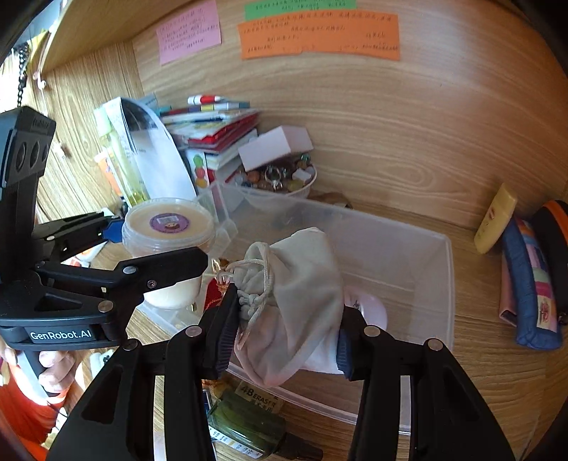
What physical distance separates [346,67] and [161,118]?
10.63 inches

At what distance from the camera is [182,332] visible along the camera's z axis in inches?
2.90

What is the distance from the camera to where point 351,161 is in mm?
281

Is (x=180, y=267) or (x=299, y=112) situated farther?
(x=299, y=112)

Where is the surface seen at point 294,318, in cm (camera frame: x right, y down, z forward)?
(0.6, 3.5, 8.7)

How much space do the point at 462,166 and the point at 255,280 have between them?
0.291 metres

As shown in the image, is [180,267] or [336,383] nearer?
[180,267]

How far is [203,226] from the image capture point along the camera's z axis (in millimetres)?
144

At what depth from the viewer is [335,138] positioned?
0.269 meters

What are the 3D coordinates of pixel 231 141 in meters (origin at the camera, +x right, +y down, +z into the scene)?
(-0.060, -0.116, 0.247)

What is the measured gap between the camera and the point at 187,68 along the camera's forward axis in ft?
0.867

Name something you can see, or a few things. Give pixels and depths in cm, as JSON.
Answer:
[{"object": "pale grey drawstring cloth pouch", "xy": [301, 283], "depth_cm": 9.5}]

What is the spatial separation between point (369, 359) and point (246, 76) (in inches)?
13.30

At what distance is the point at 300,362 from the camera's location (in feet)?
0.268

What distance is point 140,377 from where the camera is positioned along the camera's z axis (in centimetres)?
5.2

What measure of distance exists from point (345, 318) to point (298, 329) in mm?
20

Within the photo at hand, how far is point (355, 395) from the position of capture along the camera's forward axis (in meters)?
0.139

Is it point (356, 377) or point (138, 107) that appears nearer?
point (356, 377)
